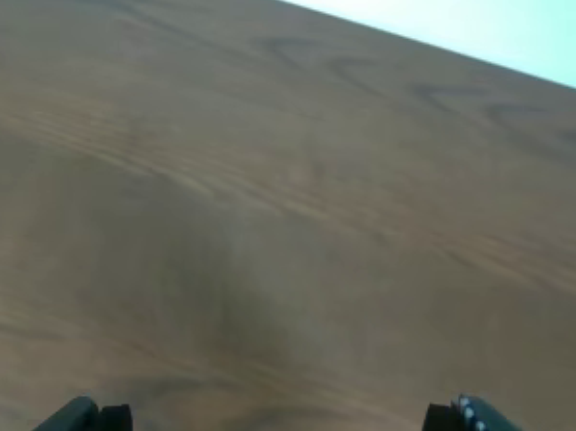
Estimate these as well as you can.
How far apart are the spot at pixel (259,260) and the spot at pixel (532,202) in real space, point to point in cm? 33.0
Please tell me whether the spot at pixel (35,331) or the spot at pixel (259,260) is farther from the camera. spot at pixel (259,260)
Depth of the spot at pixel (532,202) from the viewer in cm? 70.5
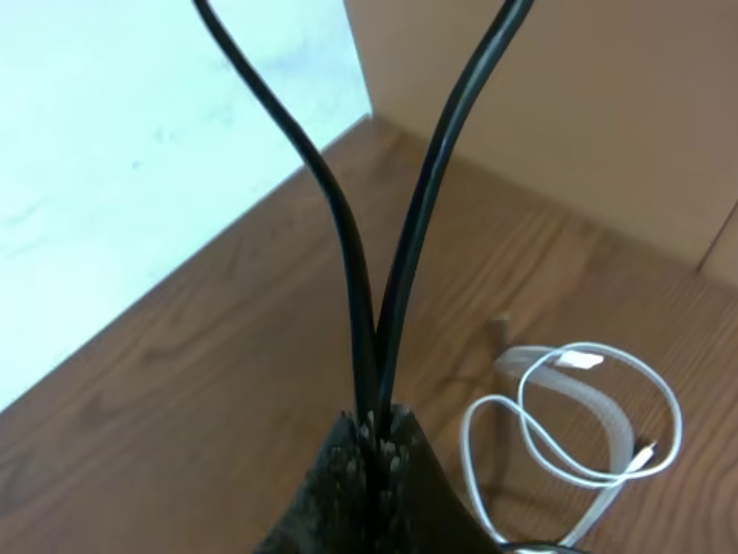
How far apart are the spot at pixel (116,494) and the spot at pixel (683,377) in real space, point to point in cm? 47.2
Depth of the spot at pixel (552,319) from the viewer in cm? 44.2
